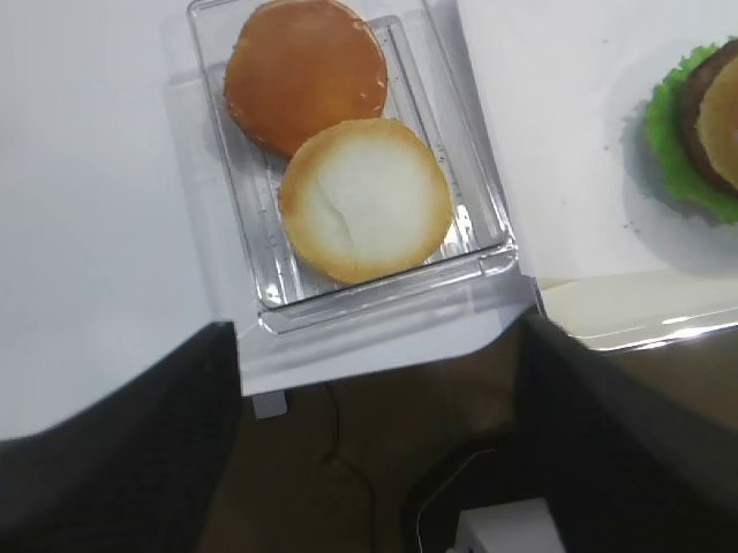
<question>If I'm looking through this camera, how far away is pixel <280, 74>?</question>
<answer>32.6 centimetres</answer>
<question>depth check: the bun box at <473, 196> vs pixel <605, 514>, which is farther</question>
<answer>the bun box at <473, 196></answer>
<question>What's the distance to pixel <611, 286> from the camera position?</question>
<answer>32.5 centimetres</answer>
